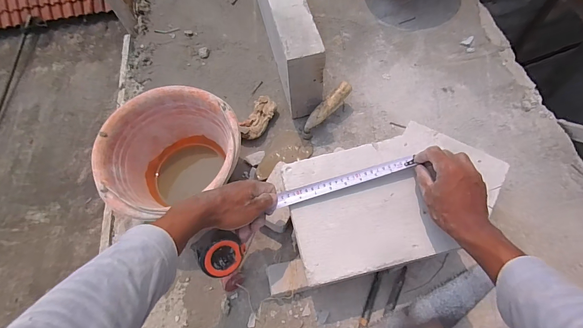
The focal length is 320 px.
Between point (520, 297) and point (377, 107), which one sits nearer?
point (520, 297)

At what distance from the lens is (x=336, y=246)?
48.9 cm

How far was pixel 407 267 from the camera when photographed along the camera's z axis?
0.604 metres

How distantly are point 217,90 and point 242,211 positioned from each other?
462 mm

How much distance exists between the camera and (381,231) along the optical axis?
49.6cm

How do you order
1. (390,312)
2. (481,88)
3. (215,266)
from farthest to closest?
(481,88) > (390,312) > (215,266)

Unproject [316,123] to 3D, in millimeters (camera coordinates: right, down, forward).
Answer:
(55, -89, 706)

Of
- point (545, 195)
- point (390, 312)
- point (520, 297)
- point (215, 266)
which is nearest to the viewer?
point (520, 297)

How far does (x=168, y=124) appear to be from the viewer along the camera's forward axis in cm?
67.4

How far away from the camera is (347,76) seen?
80.5 cm

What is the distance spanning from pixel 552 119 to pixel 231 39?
80.7 cm

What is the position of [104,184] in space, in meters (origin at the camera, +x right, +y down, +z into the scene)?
(-0.311, 0.033, 0.533)

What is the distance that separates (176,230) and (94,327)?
4.80 inches

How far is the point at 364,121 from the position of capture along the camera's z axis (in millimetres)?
751

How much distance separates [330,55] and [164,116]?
44.4 centimetres

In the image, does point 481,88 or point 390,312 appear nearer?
point 390,312

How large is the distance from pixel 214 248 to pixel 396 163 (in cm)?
31.3

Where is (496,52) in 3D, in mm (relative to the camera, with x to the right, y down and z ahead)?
(516, -280, 809)

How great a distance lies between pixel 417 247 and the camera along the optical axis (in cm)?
48.0

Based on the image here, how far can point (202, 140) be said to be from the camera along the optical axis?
773 millimetres

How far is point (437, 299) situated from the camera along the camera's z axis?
576 mm

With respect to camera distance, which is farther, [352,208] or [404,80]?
[404,80]

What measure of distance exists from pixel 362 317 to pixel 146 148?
1.742 feet
